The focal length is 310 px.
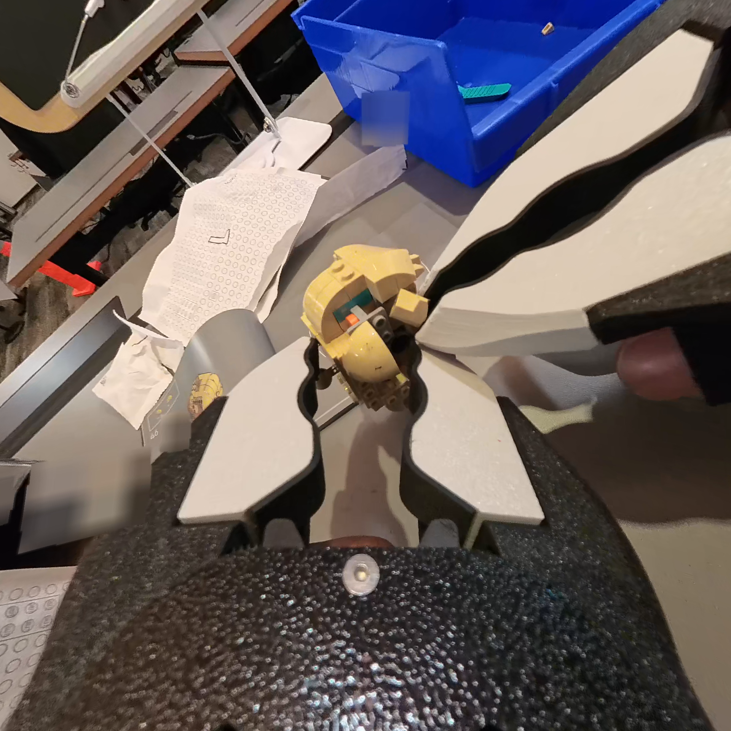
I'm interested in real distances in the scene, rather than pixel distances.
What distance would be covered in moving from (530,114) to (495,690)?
11.45 inches

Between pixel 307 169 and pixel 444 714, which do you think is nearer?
pixel 444 714

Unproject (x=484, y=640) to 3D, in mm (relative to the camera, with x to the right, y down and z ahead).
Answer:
(16, 38, 42)

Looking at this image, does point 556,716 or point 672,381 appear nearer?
point 556,716

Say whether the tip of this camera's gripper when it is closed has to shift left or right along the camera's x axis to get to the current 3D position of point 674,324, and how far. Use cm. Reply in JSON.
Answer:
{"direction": "right", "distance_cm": 6.1}

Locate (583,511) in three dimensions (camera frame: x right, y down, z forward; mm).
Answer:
(44, 30, 62)

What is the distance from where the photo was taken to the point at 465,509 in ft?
0.205

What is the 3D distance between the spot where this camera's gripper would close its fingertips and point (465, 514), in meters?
0.093

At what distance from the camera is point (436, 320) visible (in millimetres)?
101

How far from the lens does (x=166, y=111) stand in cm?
132.5

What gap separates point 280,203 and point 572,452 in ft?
1.070

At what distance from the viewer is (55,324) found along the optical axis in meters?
2.680

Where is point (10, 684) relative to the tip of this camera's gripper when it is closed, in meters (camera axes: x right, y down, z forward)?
(-0.198, 0.190, 0.029)

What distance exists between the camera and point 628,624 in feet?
0.155

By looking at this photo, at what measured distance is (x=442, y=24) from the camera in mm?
383

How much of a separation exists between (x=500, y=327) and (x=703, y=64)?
6.9 centimetres

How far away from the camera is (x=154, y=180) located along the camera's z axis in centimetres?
149.1

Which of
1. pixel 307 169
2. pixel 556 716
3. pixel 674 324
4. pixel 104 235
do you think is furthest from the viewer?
pixel 104 235

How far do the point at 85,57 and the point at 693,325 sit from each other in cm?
54.5

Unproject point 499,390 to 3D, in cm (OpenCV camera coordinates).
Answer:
(7.9, 1.5, 18.2)

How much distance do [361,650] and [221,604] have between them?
0.022 m

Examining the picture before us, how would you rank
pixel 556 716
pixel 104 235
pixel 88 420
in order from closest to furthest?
pixel 556 716 < pixel 88 420 < pixel 104 235

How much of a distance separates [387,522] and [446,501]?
12.6 centimetres

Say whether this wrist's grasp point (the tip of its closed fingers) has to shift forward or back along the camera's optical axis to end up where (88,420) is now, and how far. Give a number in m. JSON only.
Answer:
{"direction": "forward", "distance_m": 0.195}

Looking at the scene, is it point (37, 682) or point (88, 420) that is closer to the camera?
point (37, 682)

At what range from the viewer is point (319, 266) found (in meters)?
0.293

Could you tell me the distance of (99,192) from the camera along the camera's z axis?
1.204 meters
